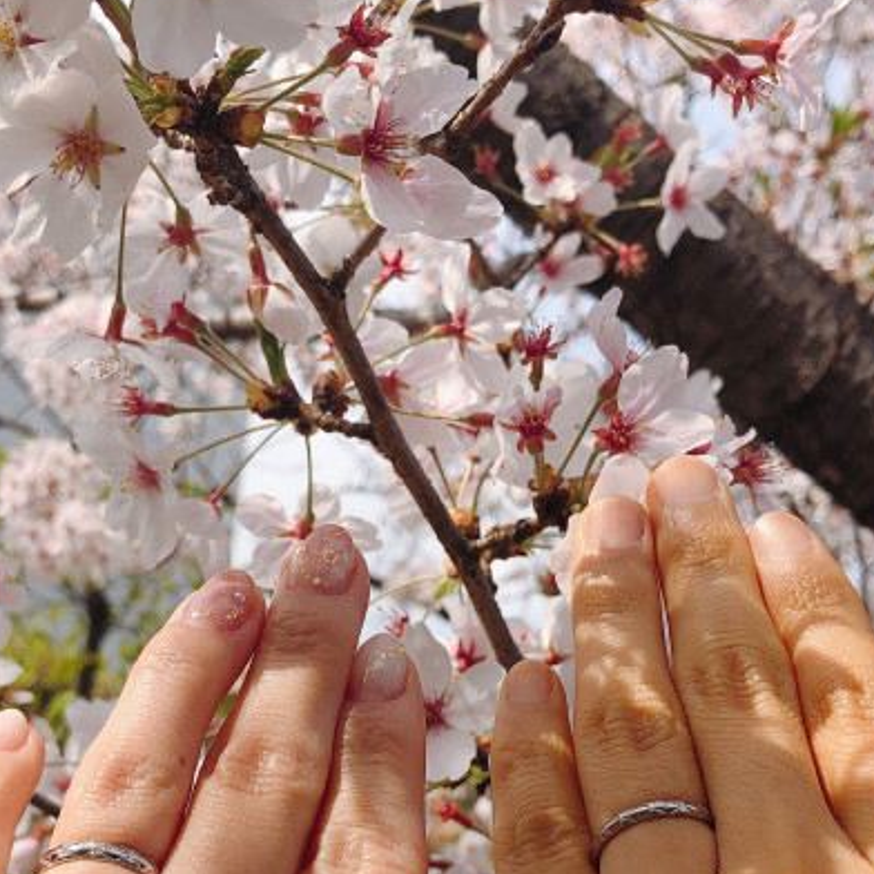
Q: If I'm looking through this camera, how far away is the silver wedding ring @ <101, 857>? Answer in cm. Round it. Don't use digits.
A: Twenty-six centimetres
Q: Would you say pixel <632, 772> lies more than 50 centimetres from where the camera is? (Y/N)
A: N
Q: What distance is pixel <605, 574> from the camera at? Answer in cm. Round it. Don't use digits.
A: Twenty-eight centimetres
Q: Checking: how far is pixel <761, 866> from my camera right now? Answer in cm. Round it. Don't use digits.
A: Twenty-five centimetres
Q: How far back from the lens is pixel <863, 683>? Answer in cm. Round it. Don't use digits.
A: Twenty-eight centimetres
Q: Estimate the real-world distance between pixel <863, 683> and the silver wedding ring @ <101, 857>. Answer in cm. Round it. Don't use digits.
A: Thirteen centimetres
